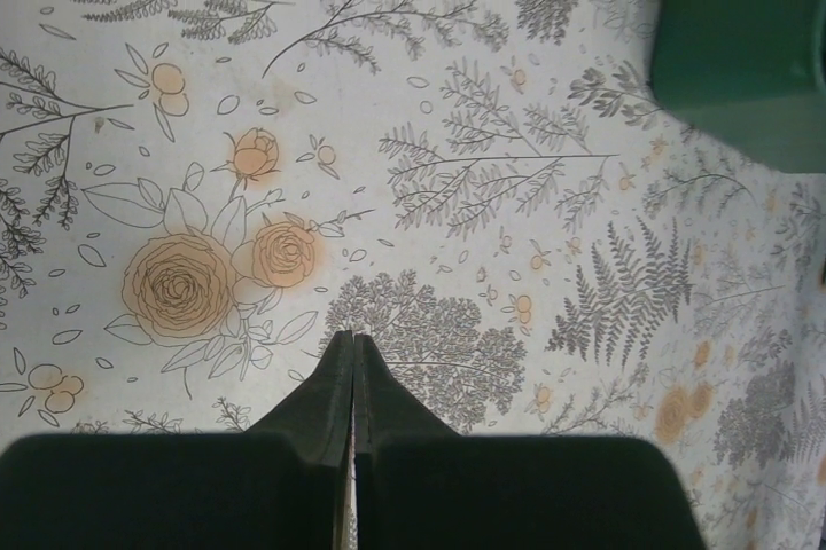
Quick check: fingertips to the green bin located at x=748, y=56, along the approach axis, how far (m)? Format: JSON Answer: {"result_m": 0.167}
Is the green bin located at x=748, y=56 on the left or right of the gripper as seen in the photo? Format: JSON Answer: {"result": "right"}
